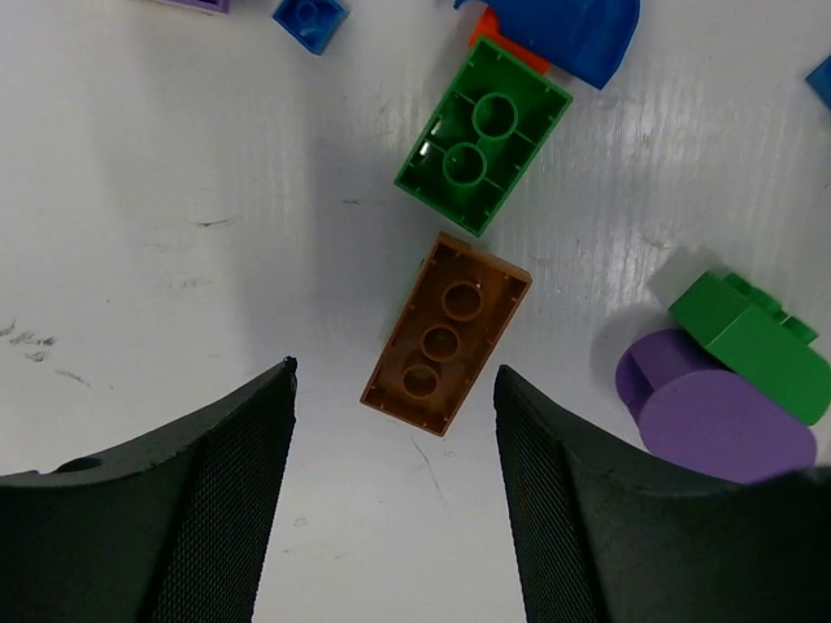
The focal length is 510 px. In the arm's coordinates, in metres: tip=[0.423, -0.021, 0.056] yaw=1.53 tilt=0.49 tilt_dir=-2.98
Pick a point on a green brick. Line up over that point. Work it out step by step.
Green brick: at (497, 113)
Going straight down, the gripper lands at: (403, 342)
Gap right in the picture ≈ 0.026 m
Gap up in the picture ≈ 0.071 m
Picture right, in the arm's axes = (cos(yaw), sin(yaw)) = (cos(1.53), sin(1.53)) = (0.041, 0.999)
Picture up, in the arm's axes = (-sin(yaw), cos(yaw)) = (-0.999, 0.041)
Move = gap right · picture right + gap up · picture up = 0.026 · (0.041, 0.999) + 0.071 · (-0.999, 0.041) = (-0.070, 0.029) m
Target = tip + move = (0.423, -0.021) + (-0.070, 0.029) = (0.353, 0.008) m
Length of the move = √((-0.070)² + 0.029²) = 0.076 m
Already lined up (within 0.02 m)? 0.076 ≥ 0.02, so no
